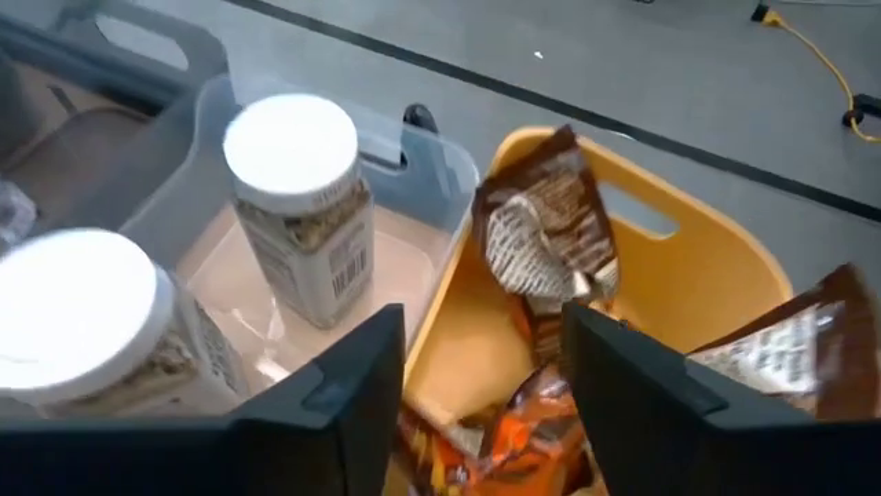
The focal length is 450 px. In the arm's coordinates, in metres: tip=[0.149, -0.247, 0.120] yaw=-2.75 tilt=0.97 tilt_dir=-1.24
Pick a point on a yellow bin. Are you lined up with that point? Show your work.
Yellow bin: at (695, 262)
Where the gripper would land if lowered straight down: (440, 440)
Gap right in the picture ≈ 0.116 m
Gap up in the picture ≈ 0.070 m
Picture right, in the arm's axes = (cos(yaw), sin(yaw)) = (cos(-2.75), sin(-2.75)) = (-0.924, -0.382)
Picture up, in the arm's axes = (-sin(yaw), cos(yaw)) = (0.382, -0.924)
Move = gap right × picture right + gap up × picture up = 0.116 × (-0.924, -0.382) + 0.070 × (0.382, -0.924) = (-0.080, -0.109) m
New position = tip + move = (0.149, -0.247) + (-0.080, -0.109) = (0.069, -0.356) m
Distance to move = √((-0.080)² + (-0.109)²) = 0.135 m
Lined up (within 0.02 m)? 0.135 ≥ 0.02, so no
